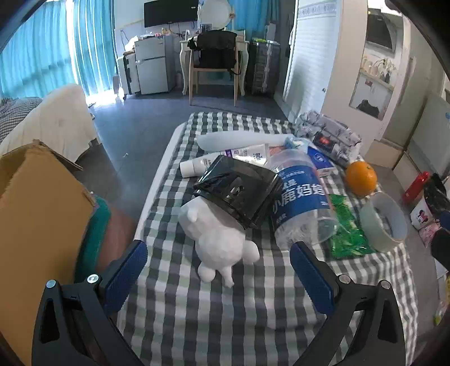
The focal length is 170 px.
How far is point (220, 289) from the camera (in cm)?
12.7
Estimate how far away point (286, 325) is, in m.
0.10
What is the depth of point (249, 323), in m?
0.11
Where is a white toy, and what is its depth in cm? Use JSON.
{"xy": [216, 239], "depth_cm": 12.2}
